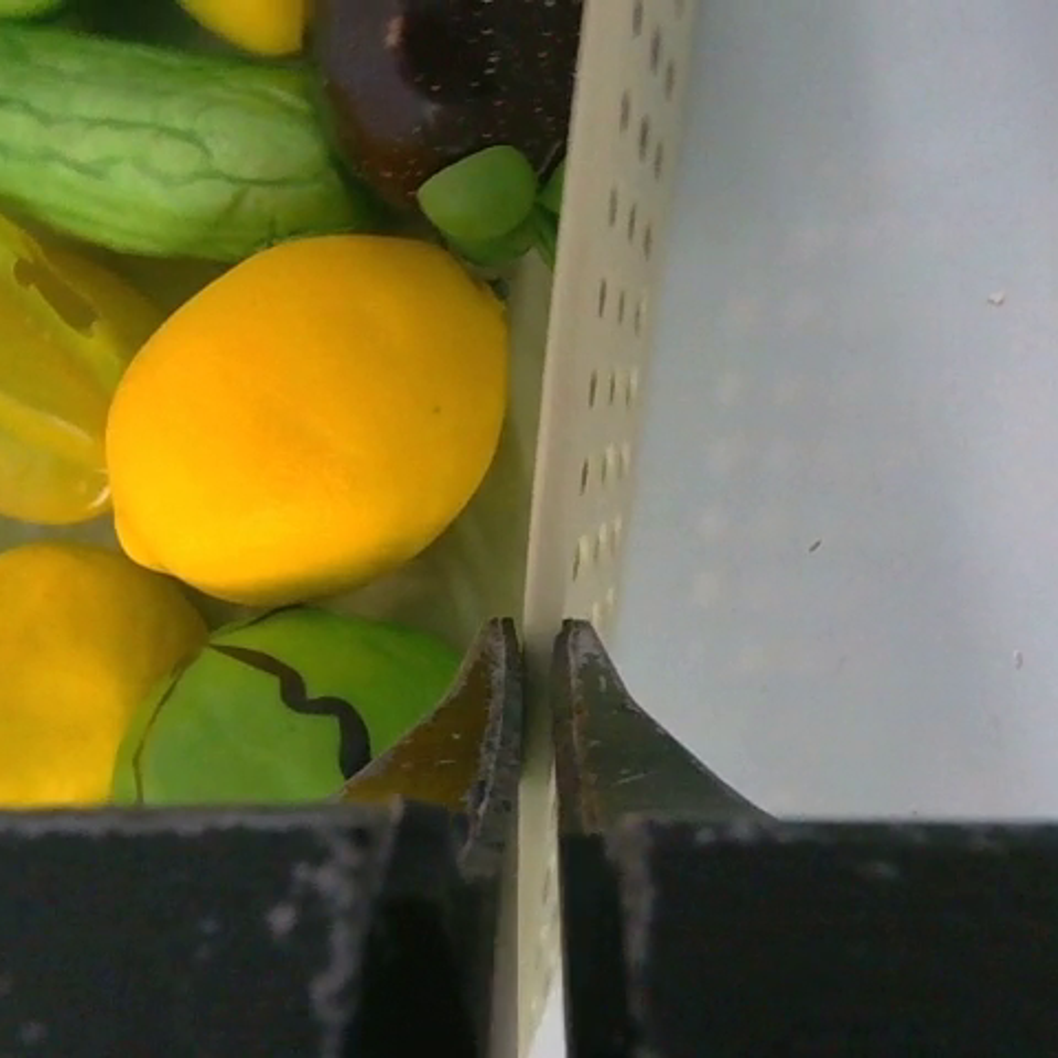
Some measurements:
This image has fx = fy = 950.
(1) Which side of centre would the yellow-orange fruit at (307, 408) appear on in a copy of this photo wrongly mirrored left-to-right once, left or right?
Solution: right
(2) For the yellow-orange fruit at (307, 408) to be deleted by the crop, which half of the frame should be trimmed off, right or left?
Solution: left
(3) Starting a slow downward pan at the top of the picture, which would a viewer see before the other: the yellow-orange fruit at (307, 408) or the green fruit at (267, 715)?
Solution: the yellow-orange fruit
(4) Scanning the photo from top to bottom, do you reach the green fruit at (267, 715) before the yellow-orange fruit at (307, 408)?
Solution: no
